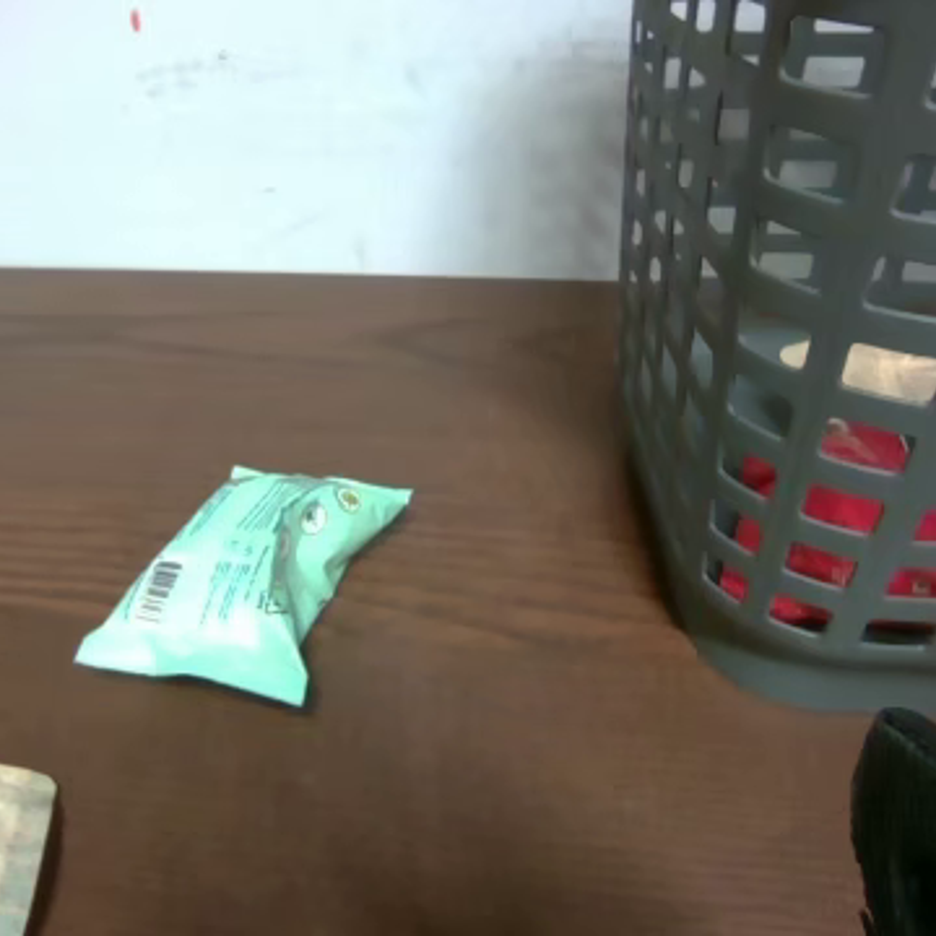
How close are the fingertips to the teal packet, distance-wise? Answer in cm. Roughly is fine. Tell me briefly.
Distance is 20 cm.
